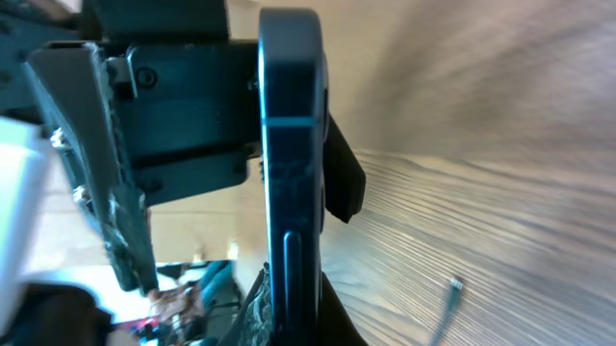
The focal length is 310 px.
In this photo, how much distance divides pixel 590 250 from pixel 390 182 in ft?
0.586

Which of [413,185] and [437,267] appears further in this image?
[413,185]

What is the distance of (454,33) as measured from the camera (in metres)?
0.271

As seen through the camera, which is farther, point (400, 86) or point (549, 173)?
point (400, 86)

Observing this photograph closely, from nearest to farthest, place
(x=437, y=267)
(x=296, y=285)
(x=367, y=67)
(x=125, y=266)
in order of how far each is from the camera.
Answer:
(x=296, y=285), (x=125, y=266), (x=437, y=267), (x=367, y=67)

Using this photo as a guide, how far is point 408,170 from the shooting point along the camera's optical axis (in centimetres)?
31.7

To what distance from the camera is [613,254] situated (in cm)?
17.4

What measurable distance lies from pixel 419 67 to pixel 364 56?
3.91 inches

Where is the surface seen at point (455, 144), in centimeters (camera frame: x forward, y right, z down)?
(26.8, 13.0, -2.3)

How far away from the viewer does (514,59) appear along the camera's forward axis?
225 millimetres

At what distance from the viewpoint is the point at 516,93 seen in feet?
0.732

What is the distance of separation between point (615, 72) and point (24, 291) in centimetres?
46.9

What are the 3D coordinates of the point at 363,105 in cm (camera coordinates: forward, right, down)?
(38.9, 7.2, -8.3)

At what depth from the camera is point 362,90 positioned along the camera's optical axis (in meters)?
0.392

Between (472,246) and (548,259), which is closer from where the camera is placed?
(548,259)

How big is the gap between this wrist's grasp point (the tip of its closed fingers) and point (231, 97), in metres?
0.085

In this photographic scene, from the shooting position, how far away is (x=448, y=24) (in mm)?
278

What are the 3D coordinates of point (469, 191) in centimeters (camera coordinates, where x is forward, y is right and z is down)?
(25.5, 13.5, 1.7)

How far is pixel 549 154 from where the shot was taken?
20.4 cm

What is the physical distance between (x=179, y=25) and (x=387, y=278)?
313 mm

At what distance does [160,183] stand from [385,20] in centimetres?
32.2

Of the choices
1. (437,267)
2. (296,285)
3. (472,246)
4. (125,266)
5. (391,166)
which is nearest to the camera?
(296,285)

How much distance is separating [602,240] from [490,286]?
0.081 meters

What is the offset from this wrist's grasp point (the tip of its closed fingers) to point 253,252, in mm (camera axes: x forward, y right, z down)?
(710, -132, 173)

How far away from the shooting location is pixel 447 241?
0.273 meters

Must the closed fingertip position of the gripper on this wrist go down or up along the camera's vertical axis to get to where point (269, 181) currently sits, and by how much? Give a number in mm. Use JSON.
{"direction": "up", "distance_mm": 33}

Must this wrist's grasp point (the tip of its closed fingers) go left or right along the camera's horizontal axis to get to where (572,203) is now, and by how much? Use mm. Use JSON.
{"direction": "right", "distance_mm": 166}
